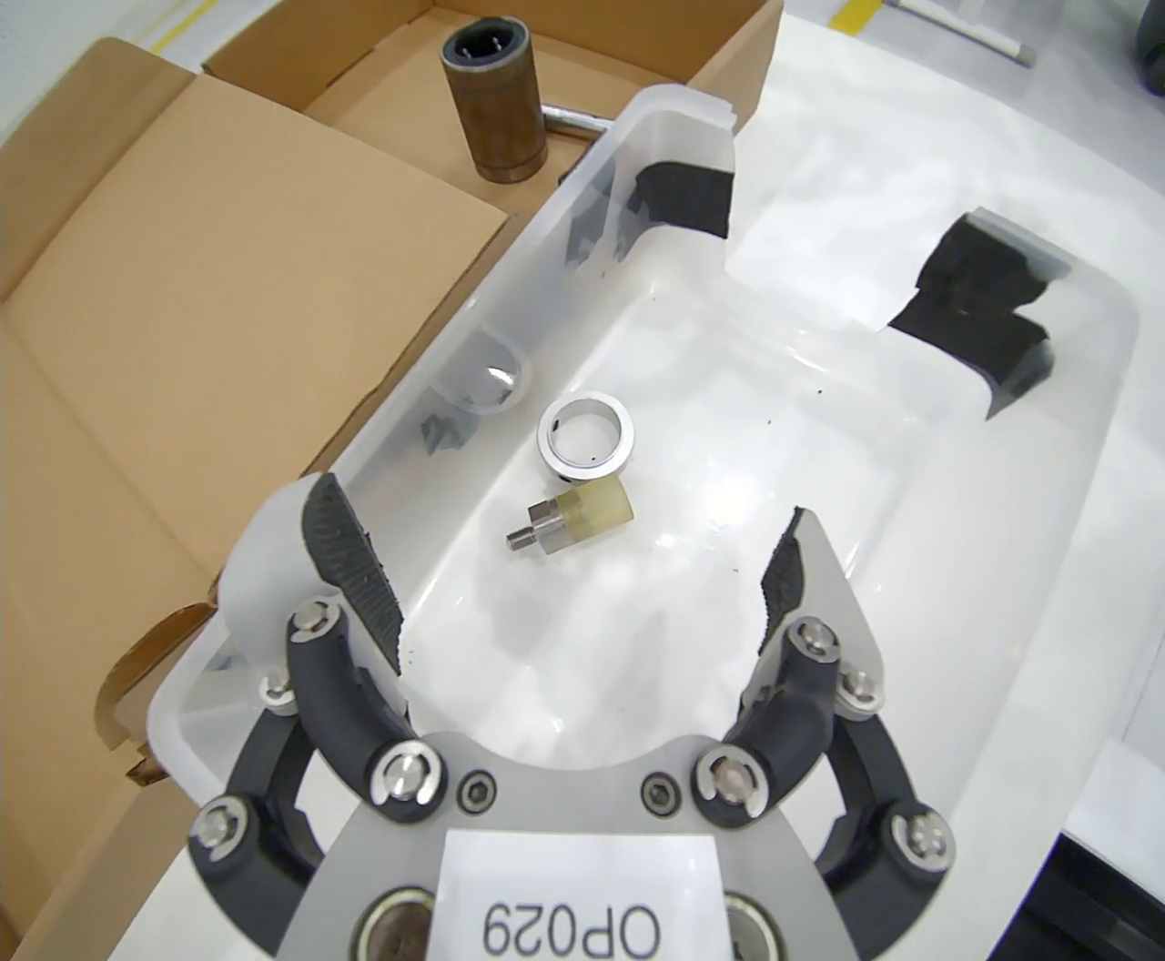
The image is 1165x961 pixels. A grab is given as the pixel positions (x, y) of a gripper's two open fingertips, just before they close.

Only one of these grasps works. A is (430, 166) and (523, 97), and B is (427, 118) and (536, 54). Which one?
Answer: B

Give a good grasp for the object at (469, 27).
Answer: [[438, 111], [555, 83]]

